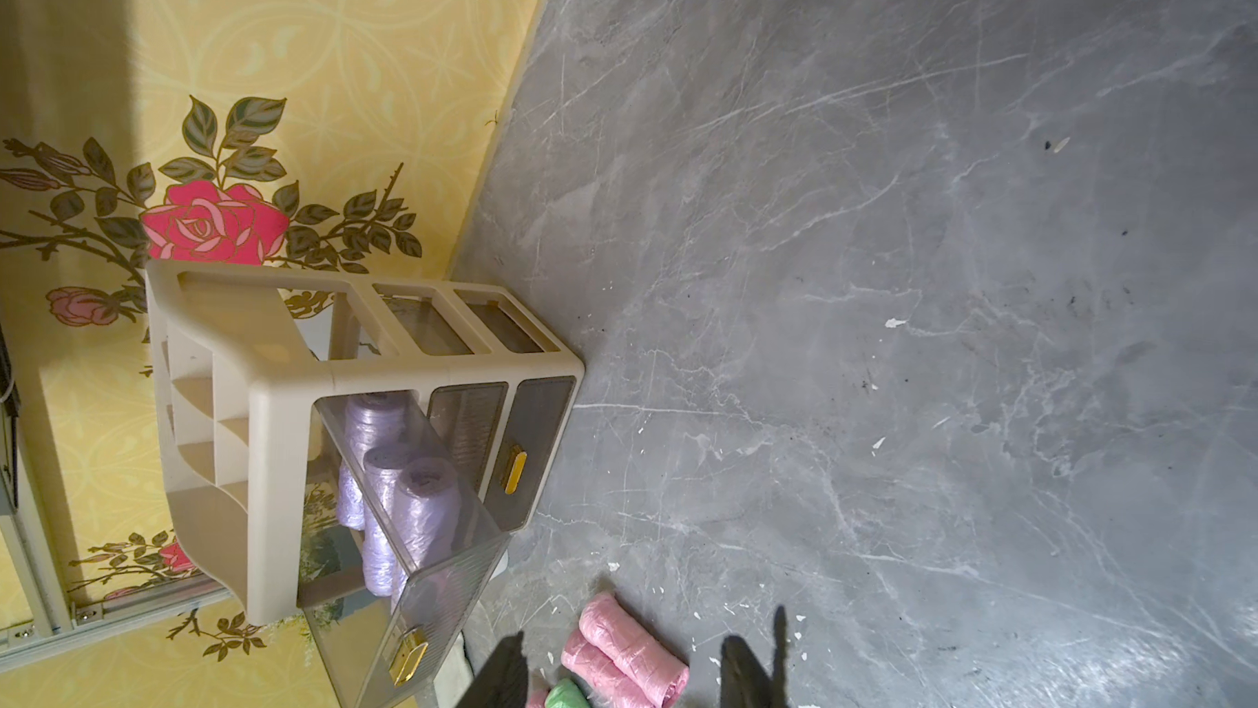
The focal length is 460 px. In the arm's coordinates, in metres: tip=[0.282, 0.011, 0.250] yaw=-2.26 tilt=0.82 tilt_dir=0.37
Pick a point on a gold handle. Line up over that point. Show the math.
Gold handle: at (410, 655)
Spot straight below the gripper: (903, 460)
Offset right in the image ~ -0.214 m
Offset up in the image ~ -0.115 m
Image right, in the arm's axes = (cos(yaw), sin(yaw)) = (cos(-2.26), sin(-2.26)) = (-0.636, -0.772)
Image up, in the arm's axes = (-sin(yaw), cos(yaw)) = (0.772, -0.636)
Move = offset right * image right + offset up * image up = -0.214 * (-0.636, -0.772) + (-0.115) * (0.772, -0.636) = (0.047, 0.238) m
Goal = tip + move = (0.282, 0.011) + (0.047, 0.238) = (0.329, 0.249) m
Distance to move = sqrt(0.047**2 + 0.238**2) = 0.243 m
Lined up before moving (within 0.02 m)? 0.243 >= 0.02, so no
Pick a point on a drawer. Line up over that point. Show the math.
Drawer: at (437, 603)
Spot straight below the gripper: (903, 460)
Offset right in the image ~ -0.195 m
Offset up in the image ~ -0.080 m
Image right, in the arm's axes = (cos(yaw), sin(yaw)) = (cos(-2.26), sin(-2.26)) = (-0.636, -0.772)
Image up, in the arm's axes = (-sin(yaw), cos(yaw)) = (0.772, -0.636)
Move = offset right * image right + offset up * image up = -0.195 * (-0.636, -0.772) + (-0.080) * (0.772, -0.636) = (0.062, 0.201) m
Goal = tip + move = (0.282, 0.011) + (0.062, 0.201) = (0.344, 0.212) m
Distance to move = sqrt(0.062**2 + 0.201**2) = 0.210 m
Lined up before moving (within 0.02 m)? 0.210 >= 0.02, so no
